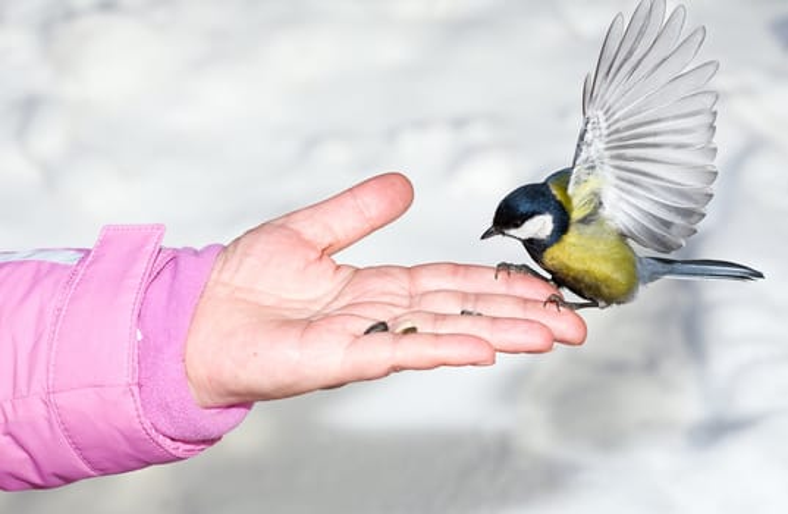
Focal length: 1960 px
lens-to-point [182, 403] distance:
87.6 centimeters
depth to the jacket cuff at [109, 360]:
86.3 centimeters
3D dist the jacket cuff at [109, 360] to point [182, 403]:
3.9 centimeters
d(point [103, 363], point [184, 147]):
40.9 centimeters
